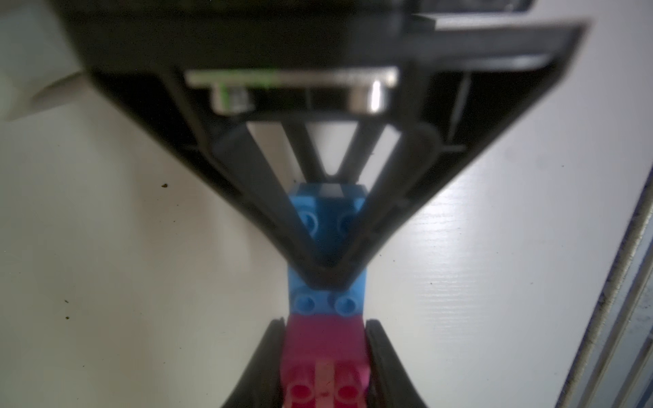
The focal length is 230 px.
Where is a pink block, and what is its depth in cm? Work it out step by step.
Position in the image: (325, 361)
Edge pixels: (281, 361), (368, 361)
Apparent size = 368 - 281 = 87 px
Actual size ≈ 2.8 cm
Distance from the camera = focal length · actual size / apparent size = 230 · 2.8 / 87 = 7.4 cm
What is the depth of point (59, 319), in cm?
19.7
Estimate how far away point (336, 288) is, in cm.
8.1
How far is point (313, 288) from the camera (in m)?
0.082
